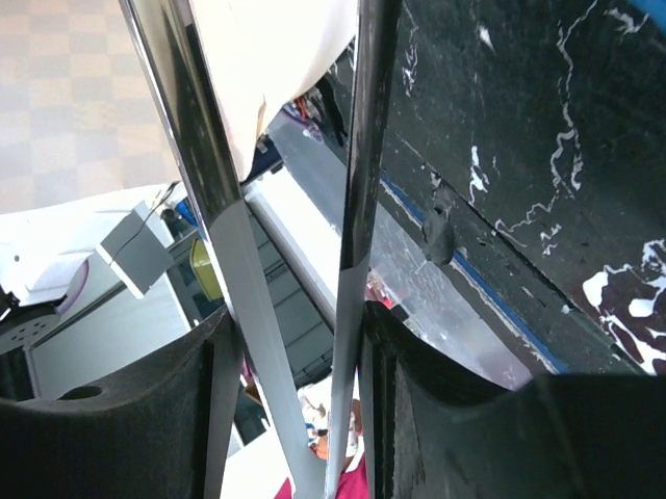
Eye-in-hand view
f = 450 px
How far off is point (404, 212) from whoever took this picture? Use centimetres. Point (404, 212) sits about 32.8 cm away.
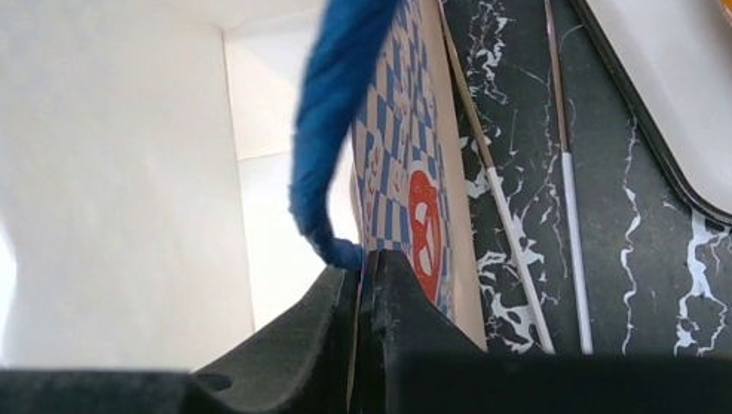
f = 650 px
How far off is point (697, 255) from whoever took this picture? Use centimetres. Point (697, 255) sits about 34.7 cm away.
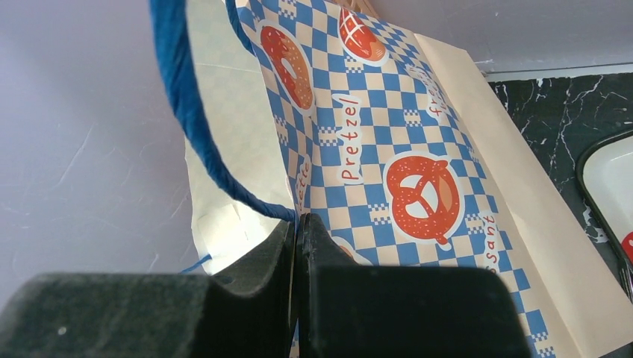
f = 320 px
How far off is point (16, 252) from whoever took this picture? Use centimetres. Point (16, 252) sits about 46.1 cm away.
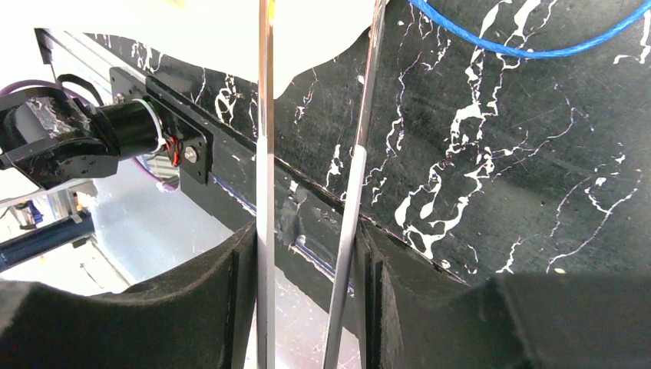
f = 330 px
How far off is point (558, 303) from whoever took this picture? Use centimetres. Point (558, 303) sits about 3.3 cm away.
